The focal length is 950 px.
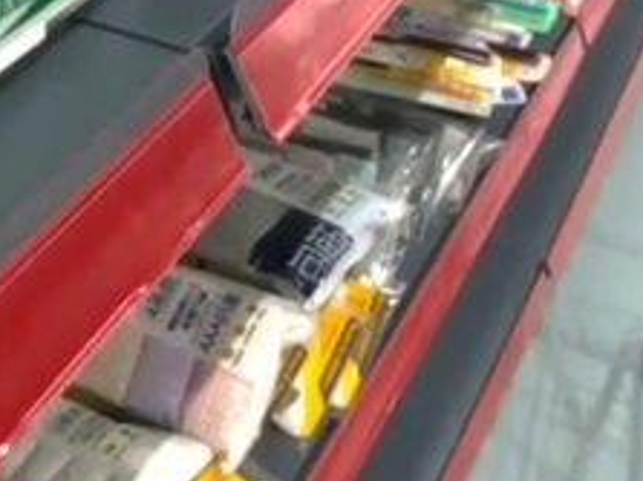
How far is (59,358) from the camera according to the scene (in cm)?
25.9

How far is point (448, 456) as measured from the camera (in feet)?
3.775

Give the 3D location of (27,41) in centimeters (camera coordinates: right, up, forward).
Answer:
(-9.4, 6.4, 29.9)

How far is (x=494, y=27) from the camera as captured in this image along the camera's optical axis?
3.676 feet

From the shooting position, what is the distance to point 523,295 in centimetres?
132.7

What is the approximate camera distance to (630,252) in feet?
5.244

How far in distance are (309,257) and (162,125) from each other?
0.415 m

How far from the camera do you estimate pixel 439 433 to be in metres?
1.168

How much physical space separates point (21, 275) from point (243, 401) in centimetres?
43.6

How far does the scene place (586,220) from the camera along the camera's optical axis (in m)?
1.628

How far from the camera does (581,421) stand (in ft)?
4.428

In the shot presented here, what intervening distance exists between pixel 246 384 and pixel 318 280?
0.093 metres

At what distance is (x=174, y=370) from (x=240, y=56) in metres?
0.397

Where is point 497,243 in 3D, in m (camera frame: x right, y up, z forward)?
(0.250, -0.006, 1.385)

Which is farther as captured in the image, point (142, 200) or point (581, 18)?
point (581, 18)

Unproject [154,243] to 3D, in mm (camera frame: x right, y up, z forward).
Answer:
(-52, -1, 291)

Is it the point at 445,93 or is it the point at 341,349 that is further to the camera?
the point at 445,93

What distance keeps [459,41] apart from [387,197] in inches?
11.58

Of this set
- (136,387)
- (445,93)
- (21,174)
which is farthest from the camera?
(445,93)

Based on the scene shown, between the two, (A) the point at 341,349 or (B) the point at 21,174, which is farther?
(A) the point at 341,349

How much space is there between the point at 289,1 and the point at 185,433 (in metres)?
0.394

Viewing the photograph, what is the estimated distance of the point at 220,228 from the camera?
0.733 metres

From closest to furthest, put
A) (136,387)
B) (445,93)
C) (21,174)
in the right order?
(21,174) < (136,387) < (445,93)
